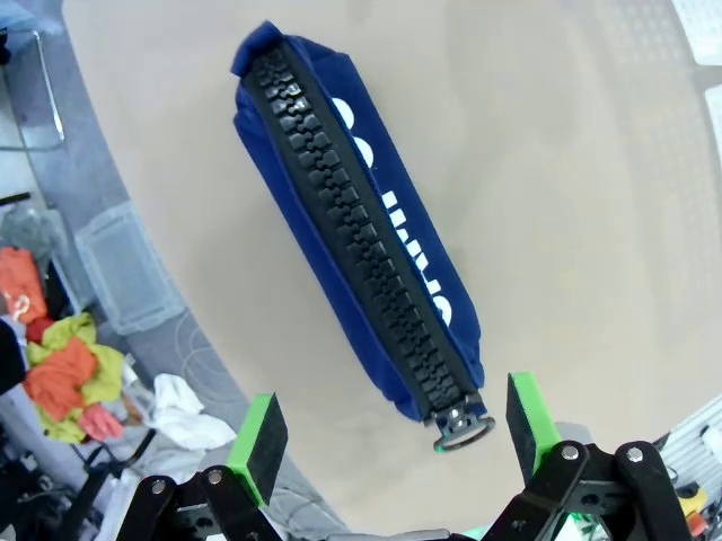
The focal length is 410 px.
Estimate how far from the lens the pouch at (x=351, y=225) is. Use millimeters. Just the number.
157
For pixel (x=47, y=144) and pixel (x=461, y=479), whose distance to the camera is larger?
pixel (x=47, y=144)
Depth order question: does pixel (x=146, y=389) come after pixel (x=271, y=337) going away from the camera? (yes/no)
yes
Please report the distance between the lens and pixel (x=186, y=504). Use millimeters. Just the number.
97
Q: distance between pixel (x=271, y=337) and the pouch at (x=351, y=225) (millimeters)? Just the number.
144
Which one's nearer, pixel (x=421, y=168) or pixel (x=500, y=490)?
pixel (x=421, y=168)
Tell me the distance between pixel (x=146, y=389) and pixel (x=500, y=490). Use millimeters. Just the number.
1264
